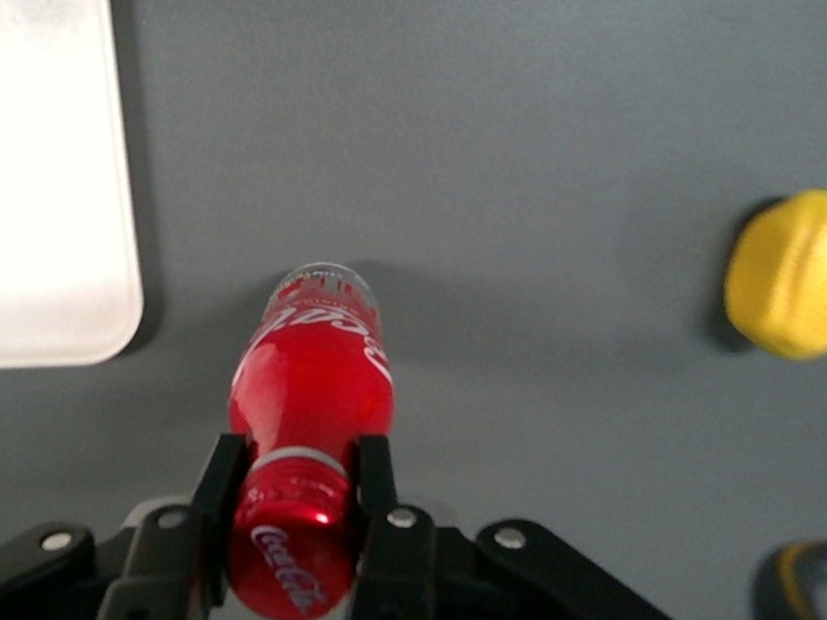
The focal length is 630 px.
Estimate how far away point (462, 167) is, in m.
0.316
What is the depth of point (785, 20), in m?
0.303
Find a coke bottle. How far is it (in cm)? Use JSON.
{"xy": [313, 386], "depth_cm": 16.8}
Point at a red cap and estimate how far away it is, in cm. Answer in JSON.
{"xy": [295, 546], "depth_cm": 11.9}
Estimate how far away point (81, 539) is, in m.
0.104
